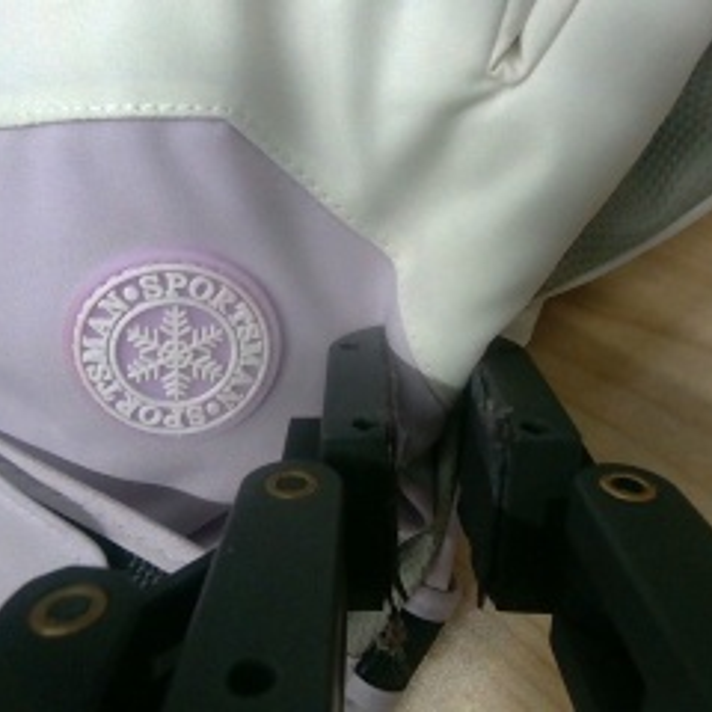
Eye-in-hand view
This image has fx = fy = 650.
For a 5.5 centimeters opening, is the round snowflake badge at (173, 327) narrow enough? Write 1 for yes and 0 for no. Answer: 1
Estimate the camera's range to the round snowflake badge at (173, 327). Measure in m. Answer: Roughly 0.088 meters.
